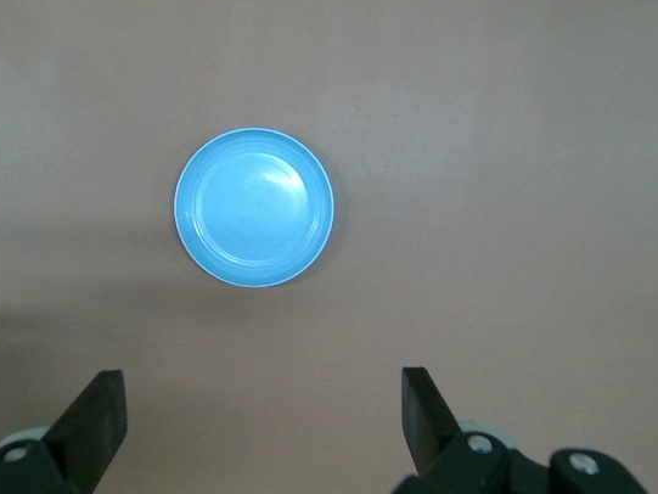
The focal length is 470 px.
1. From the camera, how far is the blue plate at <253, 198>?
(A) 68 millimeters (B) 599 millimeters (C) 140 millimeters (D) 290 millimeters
B
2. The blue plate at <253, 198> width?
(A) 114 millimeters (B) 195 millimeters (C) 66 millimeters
B
